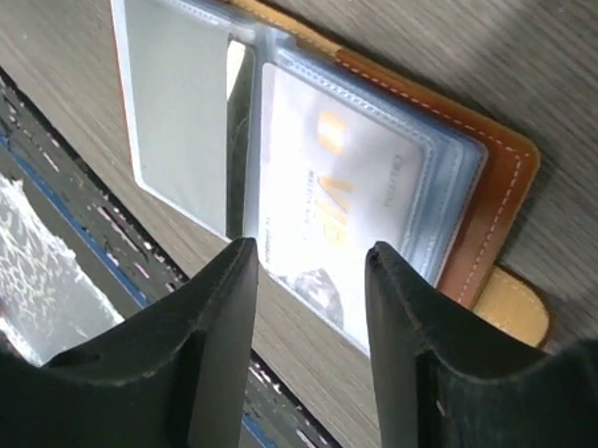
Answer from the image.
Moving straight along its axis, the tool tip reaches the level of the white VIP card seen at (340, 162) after 2 centimeters.
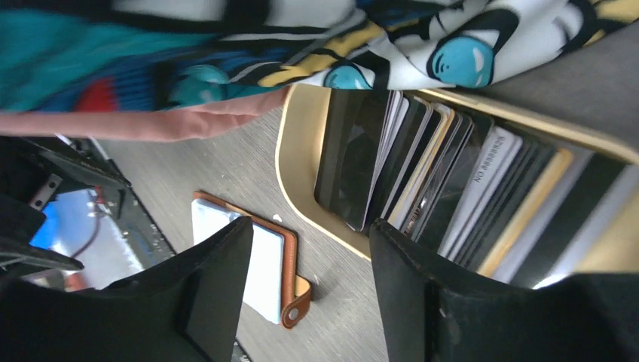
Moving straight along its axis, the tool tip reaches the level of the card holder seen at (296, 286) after 4 centimeters.
